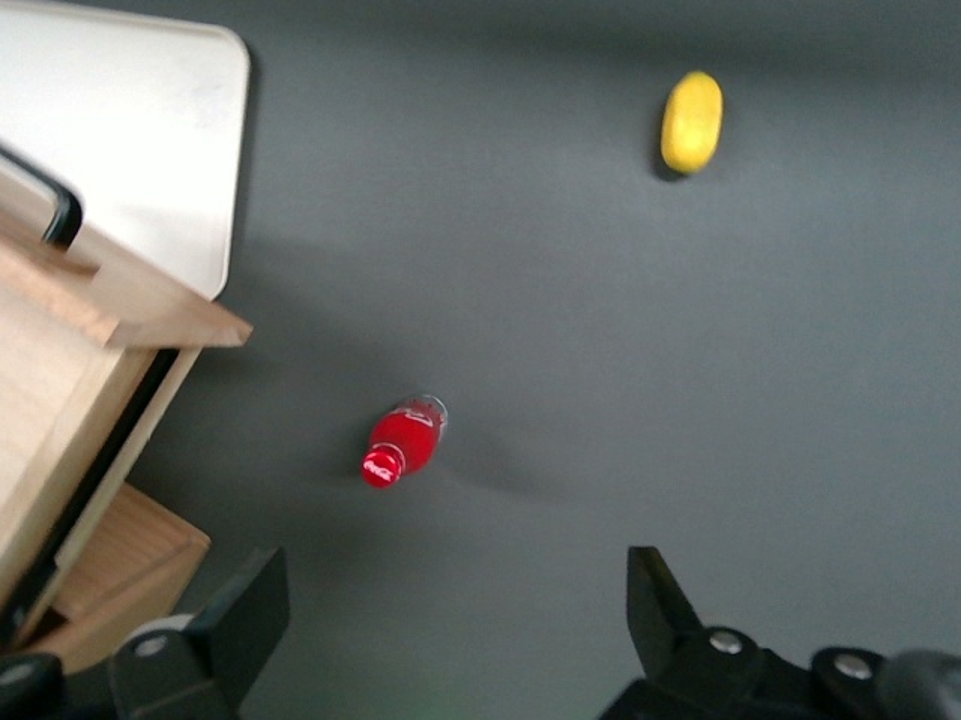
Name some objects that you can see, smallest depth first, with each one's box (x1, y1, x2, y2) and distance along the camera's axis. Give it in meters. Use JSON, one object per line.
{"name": "wooden cabinet", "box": [0, 210, 251, 648], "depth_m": 0.375}
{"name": "red bottle", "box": [362, 394, 447, 488], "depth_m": 0.455}
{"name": "yellow oval object", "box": [661, 70, 722, 174], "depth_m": 0.509}
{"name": "white tray", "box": [0, 0, 249, 298], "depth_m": 0.572}

